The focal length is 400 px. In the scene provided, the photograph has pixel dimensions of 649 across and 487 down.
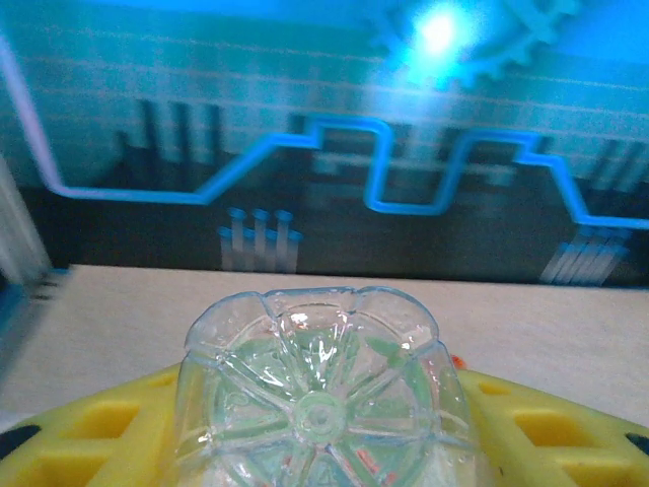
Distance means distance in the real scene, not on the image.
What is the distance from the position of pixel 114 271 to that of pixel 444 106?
0.58 metres

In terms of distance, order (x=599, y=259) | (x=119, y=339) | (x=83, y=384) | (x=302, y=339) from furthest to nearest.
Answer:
(x=599, y=259)
(x=119, y=339)
(x=83, y=384)
(x=302, y=339)

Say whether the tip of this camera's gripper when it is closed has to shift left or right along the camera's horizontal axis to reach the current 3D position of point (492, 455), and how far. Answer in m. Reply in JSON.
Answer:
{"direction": "right", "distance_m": 0.028}

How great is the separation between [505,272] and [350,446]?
74.8cm

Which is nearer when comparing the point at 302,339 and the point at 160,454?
the point at 160,454

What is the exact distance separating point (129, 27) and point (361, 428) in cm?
51.9

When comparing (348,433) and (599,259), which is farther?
(599,259)

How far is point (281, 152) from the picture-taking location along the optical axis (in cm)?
56.2

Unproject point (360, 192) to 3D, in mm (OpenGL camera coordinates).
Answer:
(56, 78, -612)

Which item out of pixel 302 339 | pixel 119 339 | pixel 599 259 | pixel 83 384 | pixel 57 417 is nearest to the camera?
pixel 57 417

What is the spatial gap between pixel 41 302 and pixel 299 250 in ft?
1.38

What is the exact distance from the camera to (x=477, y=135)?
0.56 meters

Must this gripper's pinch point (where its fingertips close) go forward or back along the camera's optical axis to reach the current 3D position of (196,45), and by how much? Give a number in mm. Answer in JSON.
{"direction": "forward", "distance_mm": 371}

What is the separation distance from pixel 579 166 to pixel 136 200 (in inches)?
26.92

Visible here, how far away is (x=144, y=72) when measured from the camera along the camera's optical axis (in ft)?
1.57

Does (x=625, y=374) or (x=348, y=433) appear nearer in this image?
(x=348, y=433)

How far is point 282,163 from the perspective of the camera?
1.878 ft

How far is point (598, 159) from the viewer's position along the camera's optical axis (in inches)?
23.71

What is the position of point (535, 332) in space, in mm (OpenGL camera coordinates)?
(360, -152, -667)

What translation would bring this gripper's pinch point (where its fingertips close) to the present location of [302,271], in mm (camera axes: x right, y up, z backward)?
(-40, -17, -616)

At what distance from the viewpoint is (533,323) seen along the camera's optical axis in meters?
0.68

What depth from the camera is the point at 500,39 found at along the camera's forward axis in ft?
1.58

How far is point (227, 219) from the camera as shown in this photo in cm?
62.9

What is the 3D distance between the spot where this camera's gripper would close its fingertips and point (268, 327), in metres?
0.02

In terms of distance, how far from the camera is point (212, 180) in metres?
0.58

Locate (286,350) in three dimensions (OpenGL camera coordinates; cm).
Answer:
(-0.9, -2.4, -8.9)

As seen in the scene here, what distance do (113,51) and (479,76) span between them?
45.4 cm
